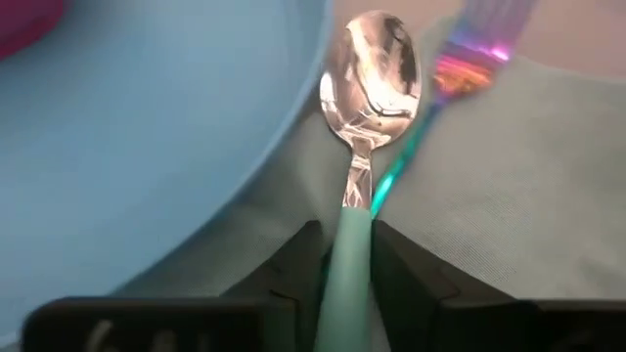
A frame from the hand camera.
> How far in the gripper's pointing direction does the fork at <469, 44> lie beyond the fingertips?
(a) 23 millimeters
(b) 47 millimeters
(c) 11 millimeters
b
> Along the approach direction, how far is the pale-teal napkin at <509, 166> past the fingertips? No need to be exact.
15 millimeters
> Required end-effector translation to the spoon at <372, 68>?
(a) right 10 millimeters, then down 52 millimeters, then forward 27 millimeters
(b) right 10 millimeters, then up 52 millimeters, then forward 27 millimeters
b
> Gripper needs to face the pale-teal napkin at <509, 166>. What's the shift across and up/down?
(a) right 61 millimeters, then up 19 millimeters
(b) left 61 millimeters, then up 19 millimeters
a
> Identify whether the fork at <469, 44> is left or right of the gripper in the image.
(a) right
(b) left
a
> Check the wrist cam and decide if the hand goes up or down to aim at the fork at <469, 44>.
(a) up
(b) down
a
